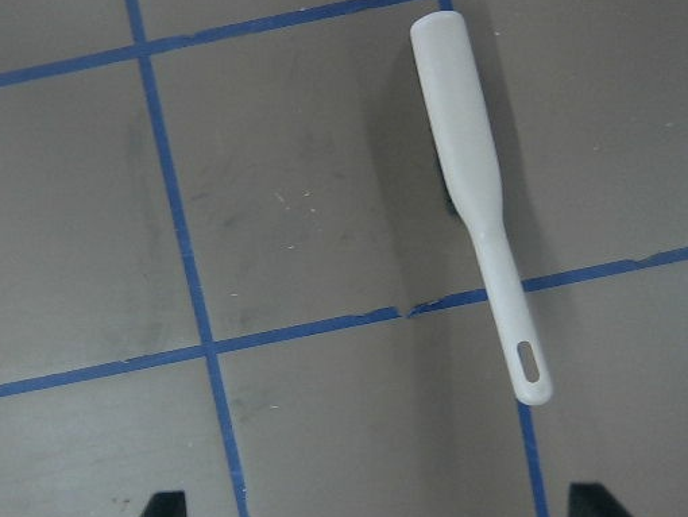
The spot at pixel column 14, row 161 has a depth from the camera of 48.1 centimeters.
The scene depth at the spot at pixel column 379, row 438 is 50.5 centimeters.
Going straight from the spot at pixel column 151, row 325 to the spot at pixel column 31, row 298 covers 9.7 centimeters.
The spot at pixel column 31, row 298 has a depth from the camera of 48.8 centimeters.
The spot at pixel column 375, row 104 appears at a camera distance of 48.9 centimeters.
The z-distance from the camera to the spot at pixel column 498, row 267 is 43.5 centimeters.
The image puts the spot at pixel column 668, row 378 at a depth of 51.0 centimeters.
